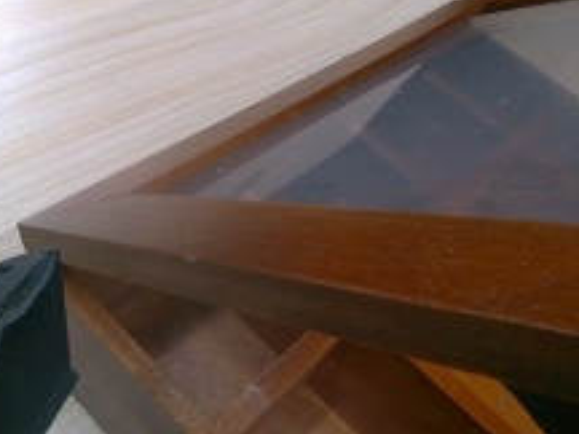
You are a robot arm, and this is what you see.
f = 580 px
**For this image, determine the depth of the surface at 202,247. I need it in cm.**
Roughly 10.1 centimetres

**What's the distance to the surface at 459,282 from the camera position (cm)?**
Roughly 7.2 centimetres

**Depth of the surface at 540,250 from the viewer (cm)?**
Roughly 7.6 centimetres

**how far away is the surface at 218,266 from the camera in this shot
I need it in cm.**
Roughly 9.2 centimetres

**Say the depth of the surface at 403,309. I need it in cm.**
Roughly 7.1 centimetres

